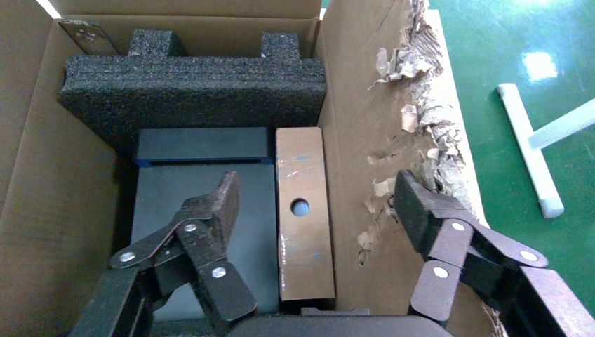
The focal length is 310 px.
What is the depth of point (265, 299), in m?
0.35
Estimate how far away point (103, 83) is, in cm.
30.4
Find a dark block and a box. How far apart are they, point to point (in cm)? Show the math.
Dark block: at (196, 91), depth ≈ 31.5 cm
Box: at (306, 246), depth ≈ 31.3 cm
Difference across the image ≈ 19.5 cm
Depth difference = 31.5 − 31.3 = 0.2 cm
Straight-line distance = √(difference across the image² + depth difference²) = √(19.5² + 0.2²) = 19.5 cm
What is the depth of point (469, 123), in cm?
115.4
